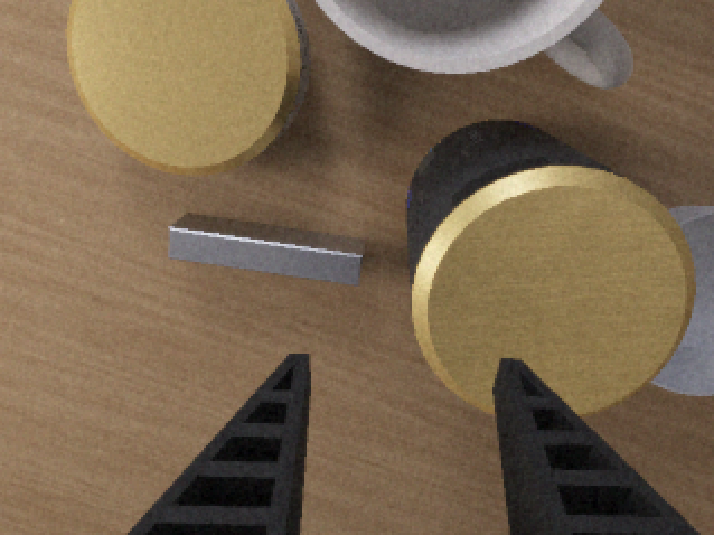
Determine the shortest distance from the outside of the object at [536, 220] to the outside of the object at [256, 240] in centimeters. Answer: approximately 1.9 centimeters
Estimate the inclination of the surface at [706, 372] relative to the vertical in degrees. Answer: approximately 12 degrees
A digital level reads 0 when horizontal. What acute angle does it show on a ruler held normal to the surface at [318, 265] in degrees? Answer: approximately 90 degrees
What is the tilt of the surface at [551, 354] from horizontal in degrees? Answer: approximately 0 degrees
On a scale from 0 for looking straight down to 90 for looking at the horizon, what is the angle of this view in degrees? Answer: approximately 20 degrees
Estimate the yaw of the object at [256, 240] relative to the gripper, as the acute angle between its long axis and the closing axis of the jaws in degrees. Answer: approximately 6 degrees
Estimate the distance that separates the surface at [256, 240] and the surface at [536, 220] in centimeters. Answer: approximately 13.0 centimeters
